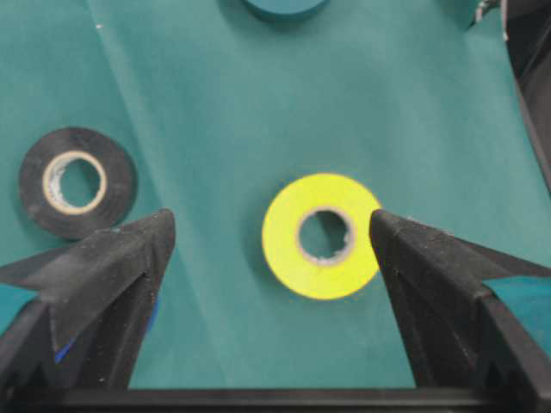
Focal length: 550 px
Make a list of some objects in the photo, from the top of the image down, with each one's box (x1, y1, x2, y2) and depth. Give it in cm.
- black tape roll: [19, 127, 135, 239]; 32.9 cm
- yellow tape roll: [263, 174, 381, 299]; 33.1 cm

